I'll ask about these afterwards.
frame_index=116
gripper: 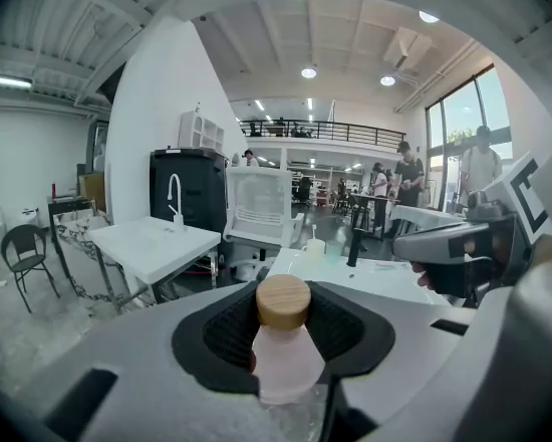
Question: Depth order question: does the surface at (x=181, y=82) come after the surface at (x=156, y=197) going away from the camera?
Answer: yes

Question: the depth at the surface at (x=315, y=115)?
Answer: 5.29m

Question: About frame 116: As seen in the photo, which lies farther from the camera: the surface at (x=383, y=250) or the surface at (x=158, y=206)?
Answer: the surface at (x=383, y=250)

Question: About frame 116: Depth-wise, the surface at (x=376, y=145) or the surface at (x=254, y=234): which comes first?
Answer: the surface at (x=254, y=234)

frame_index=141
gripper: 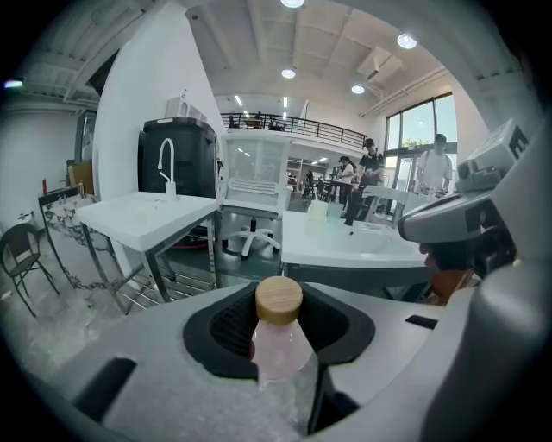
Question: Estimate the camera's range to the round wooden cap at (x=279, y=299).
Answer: 0.09m

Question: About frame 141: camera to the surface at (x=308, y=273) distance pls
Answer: 0.33m

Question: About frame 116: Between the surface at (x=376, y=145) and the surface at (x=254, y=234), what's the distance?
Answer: 6.35m

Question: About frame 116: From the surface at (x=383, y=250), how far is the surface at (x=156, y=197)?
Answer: 2.79m

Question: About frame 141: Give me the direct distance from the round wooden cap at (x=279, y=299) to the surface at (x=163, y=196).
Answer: 0.89m

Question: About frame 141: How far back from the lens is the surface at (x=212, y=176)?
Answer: 1.04m

